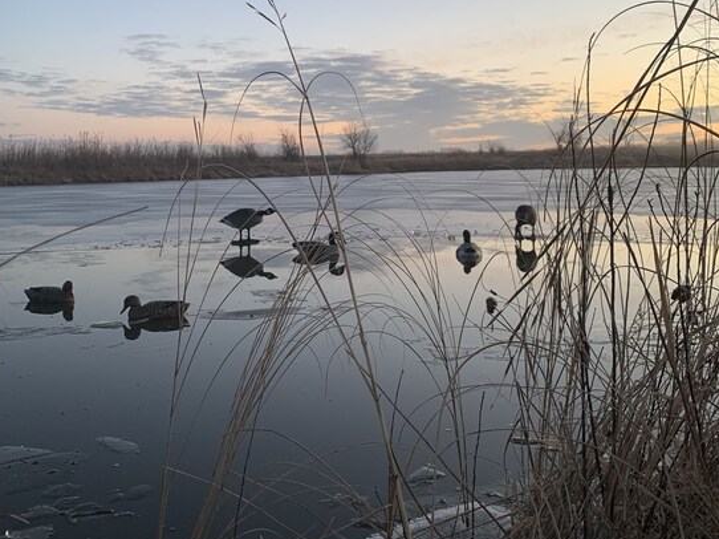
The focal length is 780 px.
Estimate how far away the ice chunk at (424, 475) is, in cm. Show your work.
Opposite edges: (408, 478), (445, 476)
Actual size ≈ 15.2 cm
Size in the image = √((445 - 408)² + (478 - 476)²) = 37 px
Depth = focal length · actual size / size in the image = 780 · 15.2 / 37 = 320.4 cm
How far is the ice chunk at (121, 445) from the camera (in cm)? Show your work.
Opposite edges: (97, 440), (140, 449)
Actual size ≈ 20.5 cm
Size in the image = √((140 - 97)² + (449 - 440)²) = 44 px
Depth = focal length · actual size / size in the image = 780 · 20.5 / 44 = 363.4 cm
